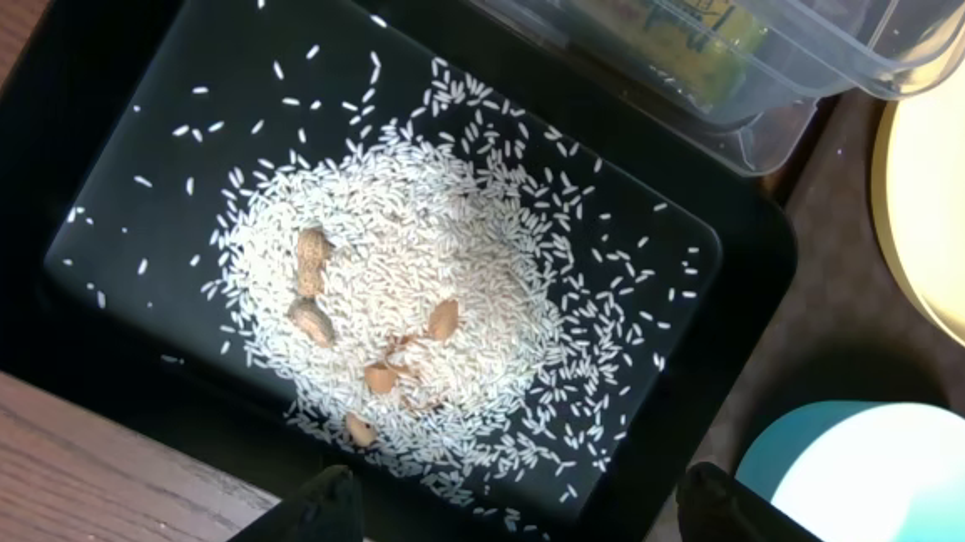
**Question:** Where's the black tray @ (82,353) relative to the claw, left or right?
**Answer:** left

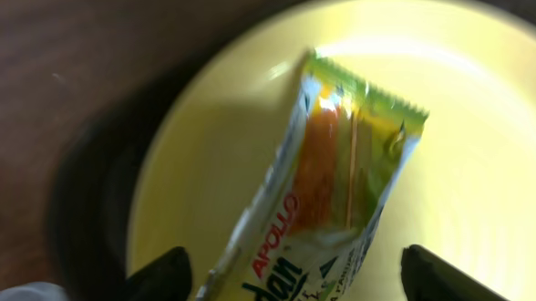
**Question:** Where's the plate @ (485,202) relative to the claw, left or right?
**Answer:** right

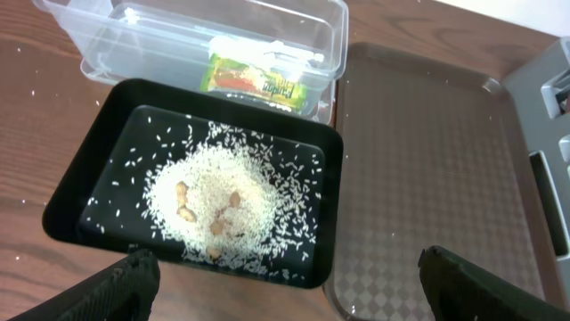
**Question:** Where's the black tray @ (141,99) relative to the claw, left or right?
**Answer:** left

